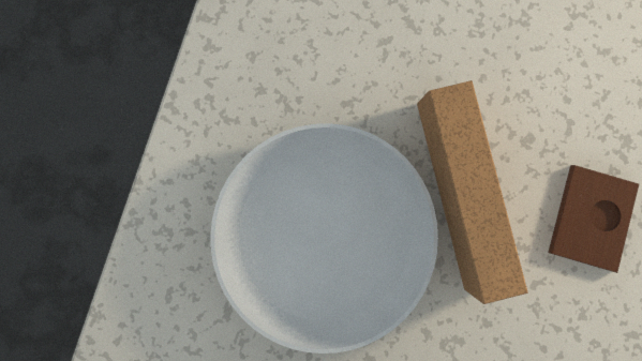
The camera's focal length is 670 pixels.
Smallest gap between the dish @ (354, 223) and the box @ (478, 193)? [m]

roughly 0.01m

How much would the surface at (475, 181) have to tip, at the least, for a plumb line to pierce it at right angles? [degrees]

roughly 0°

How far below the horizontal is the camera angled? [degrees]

roughly 88°

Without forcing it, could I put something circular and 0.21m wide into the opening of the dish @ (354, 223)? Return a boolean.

false

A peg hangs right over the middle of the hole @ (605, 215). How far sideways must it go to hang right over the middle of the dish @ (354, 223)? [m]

roughly 0.19m

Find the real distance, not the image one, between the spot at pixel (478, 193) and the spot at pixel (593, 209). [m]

roughly 0.11m

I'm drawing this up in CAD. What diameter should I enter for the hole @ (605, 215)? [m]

roughly 0.02m

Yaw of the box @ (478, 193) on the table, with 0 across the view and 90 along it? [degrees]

roughly 76°

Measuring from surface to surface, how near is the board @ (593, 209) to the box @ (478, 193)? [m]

roughly 0.03m

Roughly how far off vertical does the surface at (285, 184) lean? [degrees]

roughly 90°

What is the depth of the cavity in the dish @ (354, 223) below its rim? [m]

roughly 0.03m

